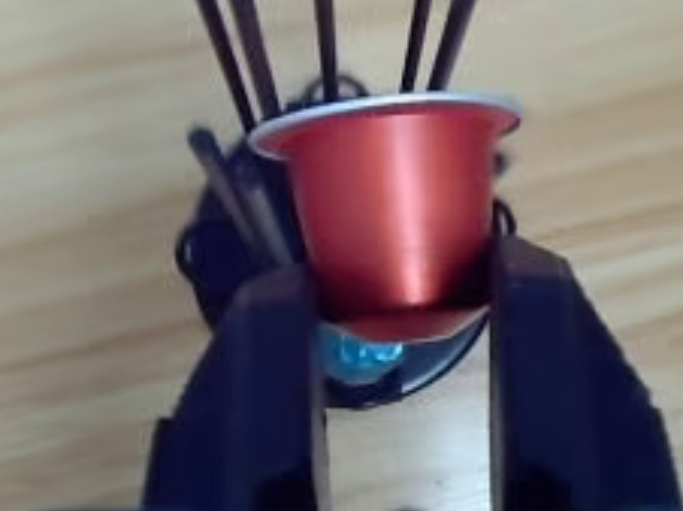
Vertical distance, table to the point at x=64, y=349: 0.0 cm
